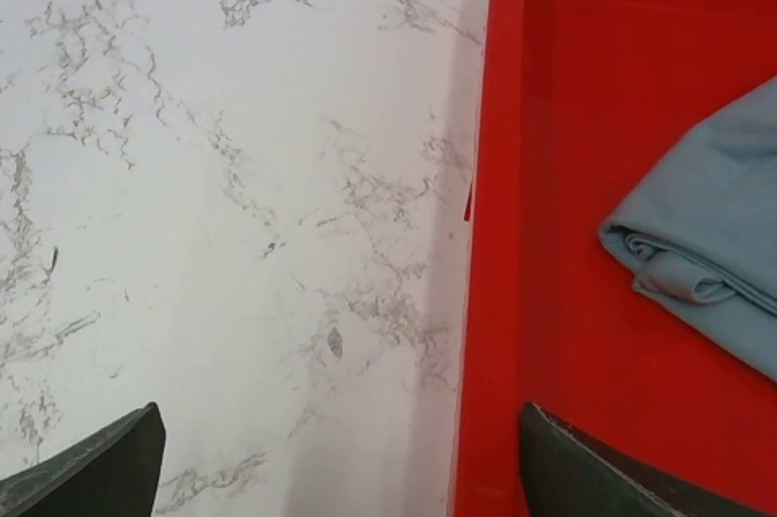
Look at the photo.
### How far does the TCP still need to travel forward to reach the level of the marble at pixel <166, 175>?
17.0cm

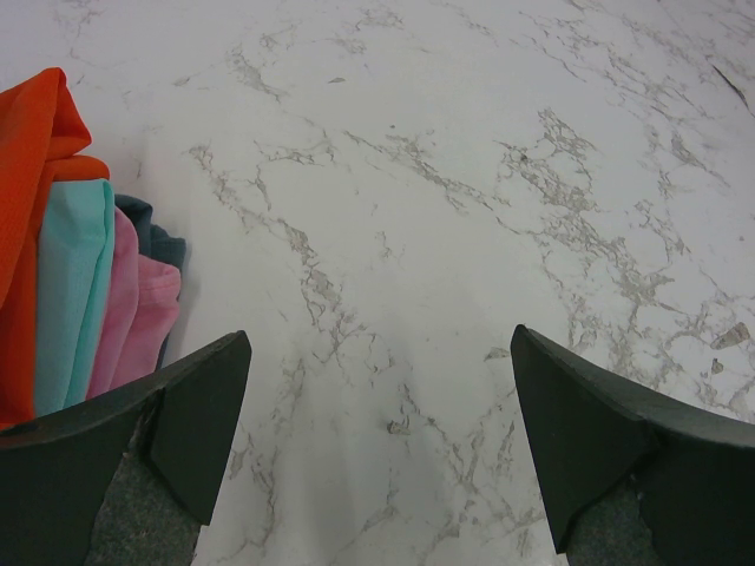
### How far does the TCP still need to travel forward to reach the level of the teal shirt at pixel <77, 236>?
4.7cm

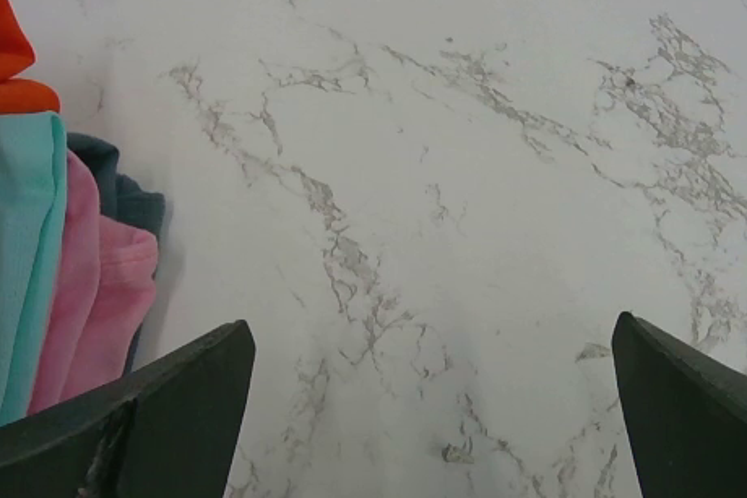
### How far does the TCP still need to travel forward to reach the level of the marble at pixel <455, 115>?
15.0cm

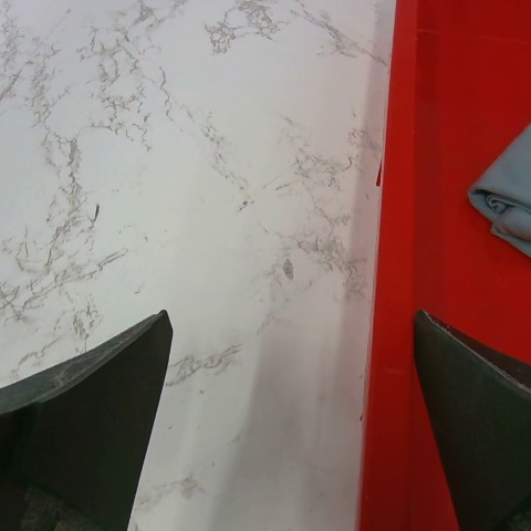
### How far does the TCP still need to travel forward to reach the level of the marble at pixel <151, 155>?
17.0cm

